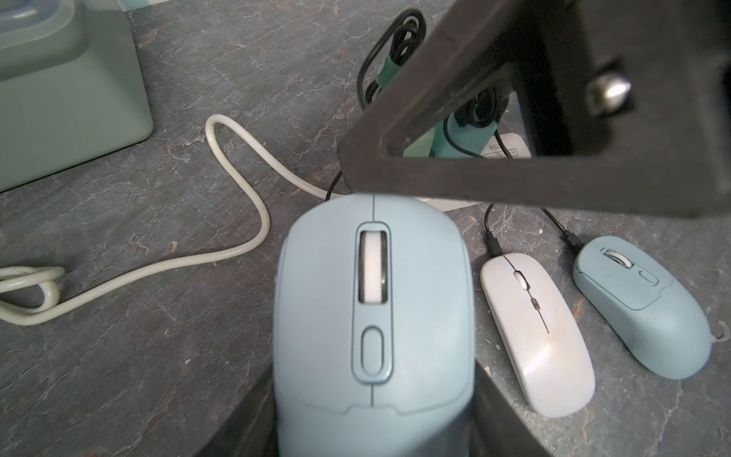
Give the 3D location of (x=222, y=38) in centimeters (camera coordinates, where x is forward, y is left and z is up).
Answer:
(33.3, 17.7, 22.2)

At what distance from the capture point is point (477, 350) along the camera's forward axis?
0.208 m

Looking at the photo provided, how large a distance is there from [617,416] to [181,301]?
33.8 cm

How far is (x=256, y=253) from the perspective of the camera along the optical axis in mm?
233

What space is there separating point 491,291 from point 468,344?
15.5cm

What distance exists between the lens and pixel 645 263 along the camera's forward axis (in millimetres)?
207

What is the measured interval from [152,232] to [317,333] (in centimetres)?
24.0

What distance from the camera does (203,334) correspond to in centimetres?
20.8

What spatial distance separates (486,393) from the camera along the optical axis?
74 mm

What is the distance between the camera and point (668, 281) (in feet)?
0.646

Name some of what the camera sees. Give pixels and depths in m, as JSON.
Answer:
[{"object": "light blue wireless mouse", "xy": [372, 304], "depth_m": 0.069}]

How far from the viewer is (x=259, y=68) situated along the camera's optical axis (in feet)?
1.031

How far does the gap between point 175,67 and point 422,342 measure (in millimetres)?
392

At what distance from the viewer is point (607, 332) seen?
0.705ft

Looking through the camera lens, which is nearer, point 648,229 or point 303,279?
point 303,279

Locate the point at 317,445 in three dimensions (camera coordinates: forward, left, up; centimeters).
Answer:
(6.6, 1.1, -4.9)

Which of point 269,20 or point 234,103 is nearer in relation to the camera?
point 234,103

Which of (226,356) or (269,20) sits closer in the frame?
(226,356)
